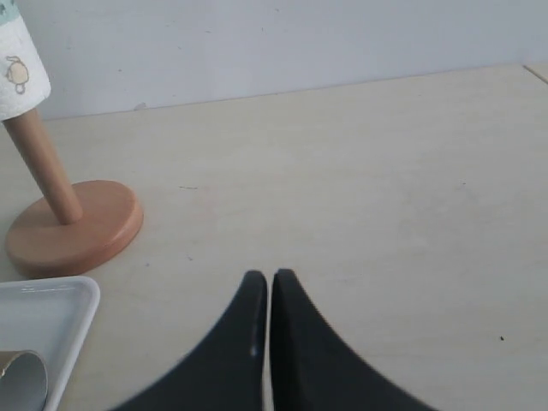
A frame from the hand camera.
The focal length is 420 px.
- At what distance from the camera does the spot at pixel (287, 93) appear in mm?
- 655 mm.
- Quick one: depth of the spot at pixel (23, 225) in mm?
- 423 mm.
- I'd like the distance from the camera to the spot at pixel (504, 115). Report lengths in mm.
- 519 mm.
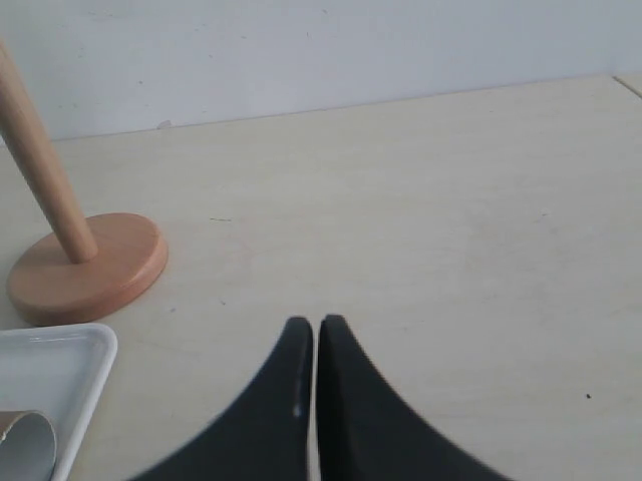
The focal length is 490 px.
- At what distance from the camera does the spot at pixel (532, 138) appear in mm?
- 527 mm.
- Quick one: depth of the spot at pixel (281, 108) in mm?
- 655 mm.
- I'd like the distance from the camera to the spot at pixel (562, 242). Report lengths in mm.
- 390 mm.
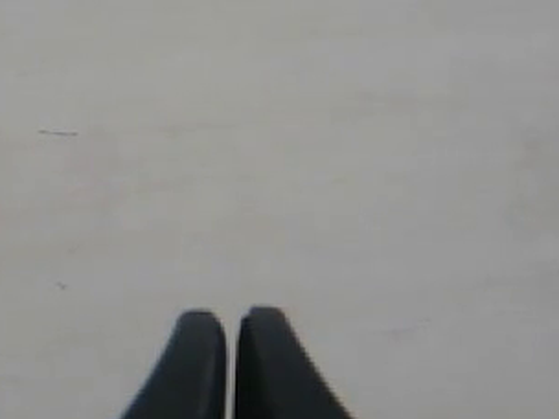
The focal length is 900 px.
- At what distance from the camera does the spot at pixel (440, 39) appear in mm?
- 503 mm.
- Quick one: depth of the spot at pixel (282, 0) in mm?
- 559 mm.
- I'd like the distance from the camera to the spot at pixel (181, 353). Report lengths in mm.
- 103 mm.
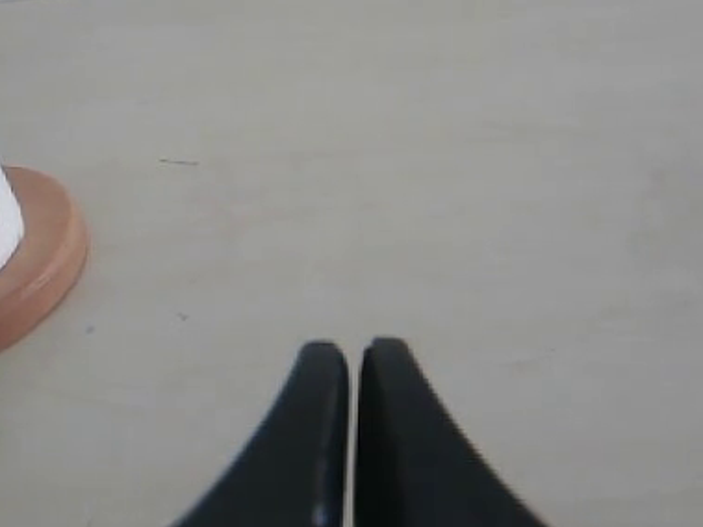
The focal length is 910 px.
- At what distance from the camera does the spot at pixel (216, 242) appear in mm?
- 423 mm.
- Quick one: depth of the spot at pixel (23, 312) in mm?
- 397 mm.
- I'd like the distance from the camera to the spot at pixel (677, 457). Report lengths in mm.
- 307 mm.
